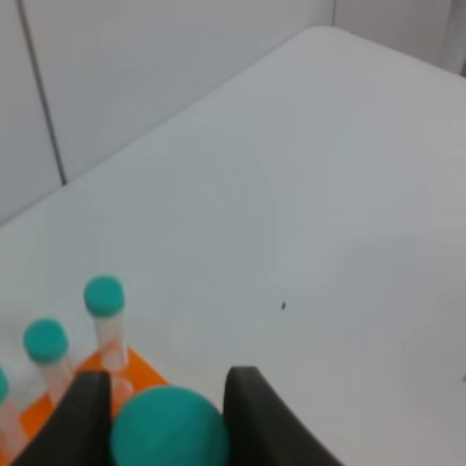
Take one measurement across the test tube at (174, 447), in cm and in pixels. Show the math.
Physical size ≈ 2.0 cm
Endpoints: (109, 447), (229, 447)
Size in the image = 229 − 109 = 120 px
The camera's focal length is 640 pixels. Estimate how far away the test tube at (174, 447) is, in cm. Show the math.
Depth = focal length × physical size ÷ size in the image = 640 × 2.0 ÷ 120 = 10.7 cm
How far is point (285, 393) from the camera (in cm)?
40.4
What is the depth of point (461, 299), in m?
0.444
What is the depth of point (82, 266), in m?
0.486
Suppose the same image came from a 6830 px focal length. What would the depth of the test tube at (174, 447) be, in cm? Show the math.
Depth = focal length × physical size ÷ size in the image = 6830 × 2.0 ÷ 120 = 113.8 cm
